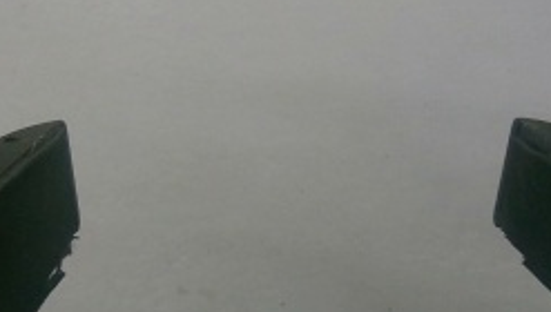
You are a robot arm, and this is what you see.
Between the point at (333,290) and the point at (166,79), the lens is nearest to the point at (333,290).
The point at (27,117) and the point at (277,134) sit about 9.0 cm from each other.
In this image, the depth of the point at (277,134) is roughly 16.2 cm.
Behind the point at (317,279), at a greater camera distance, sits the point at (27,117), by 3.3 cm.
